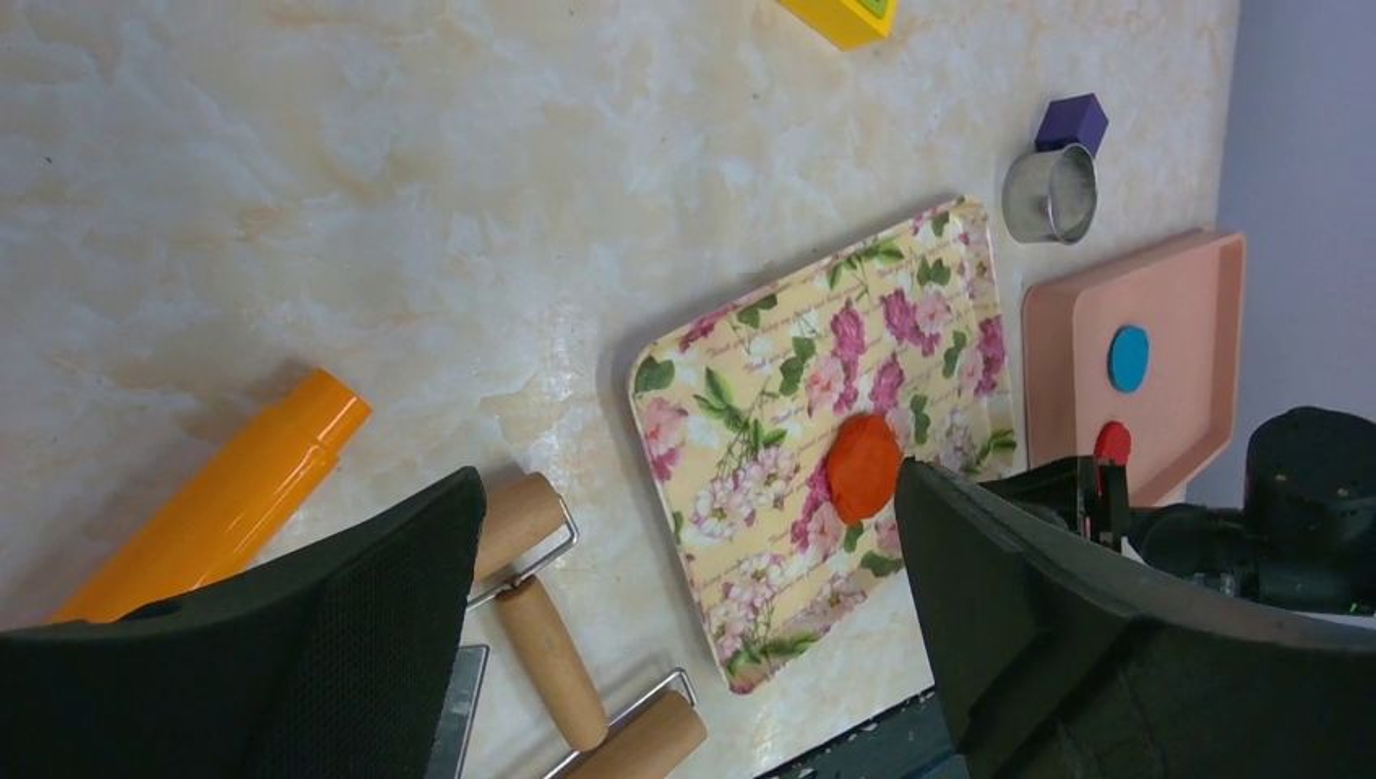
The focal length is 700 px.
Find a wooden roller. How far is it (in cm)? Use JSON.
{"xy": [533, 624], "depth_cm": 30.1}
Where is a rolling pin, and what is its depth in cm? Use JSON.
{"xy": [528, 512], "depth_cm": 28.8}
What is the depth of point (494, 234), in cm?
29.3
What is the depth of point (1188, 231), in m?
0.701
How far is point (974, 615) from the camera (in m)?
0.109
